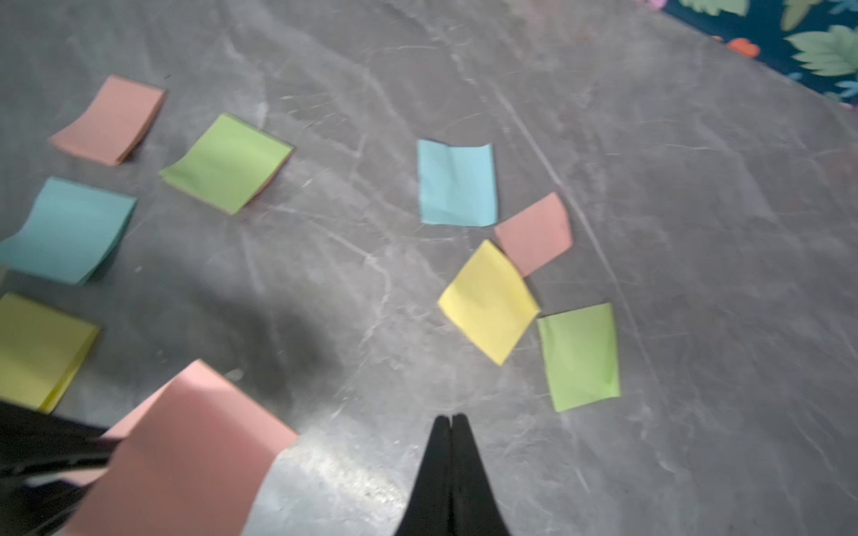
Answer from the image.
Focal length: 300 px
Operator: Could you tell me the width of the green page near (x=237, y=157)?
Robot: around 7.9 centimetres
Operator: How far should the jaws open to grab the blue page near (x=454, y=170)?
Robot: around 7.2 centimetres
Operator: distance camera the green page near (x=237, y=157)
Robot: around 27.5 centimetres
